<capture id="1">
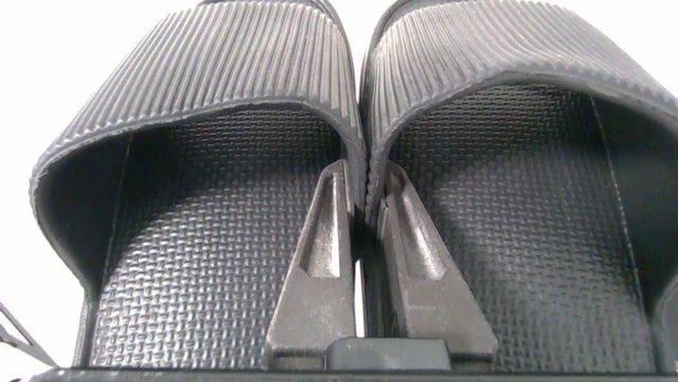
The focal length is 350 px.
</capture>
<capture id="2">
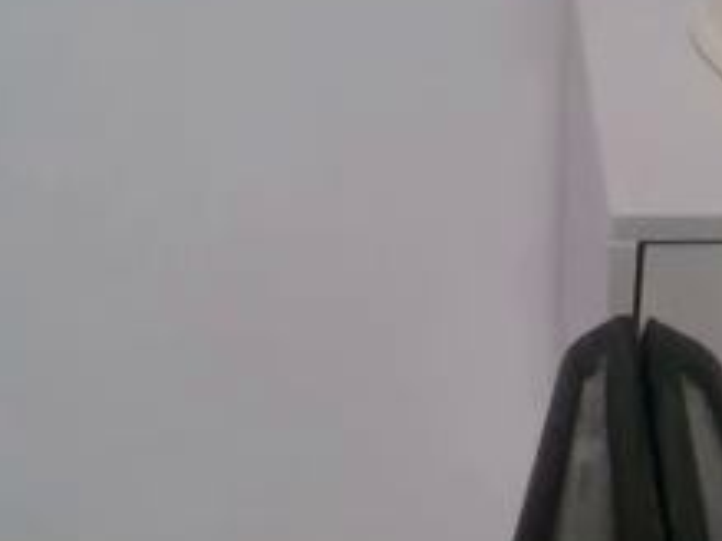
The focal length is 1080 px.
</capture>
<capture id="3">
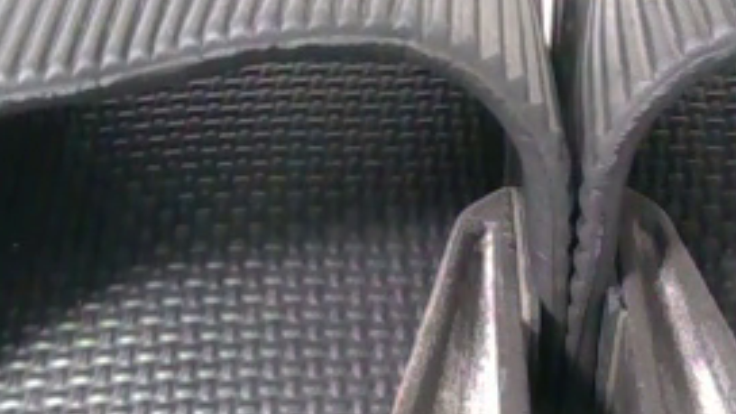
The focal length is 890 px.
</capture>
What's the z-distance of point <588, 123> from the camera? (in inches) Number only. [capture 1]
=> 6.4
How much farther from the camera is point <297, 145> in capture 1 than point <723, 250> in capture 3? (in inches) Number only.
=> 0.9
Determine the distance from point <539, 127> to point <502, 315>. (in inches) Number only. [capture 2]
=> 4.6
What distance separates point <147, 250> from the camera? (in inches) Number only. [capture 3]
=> 6.3
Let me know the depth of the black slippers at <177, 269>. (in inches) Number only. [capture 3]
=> 6.3
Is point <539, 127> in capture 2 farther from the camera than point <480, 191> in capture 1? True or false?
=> True
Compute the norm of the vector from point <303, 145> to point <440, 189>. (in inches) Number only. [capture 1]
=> 2.6
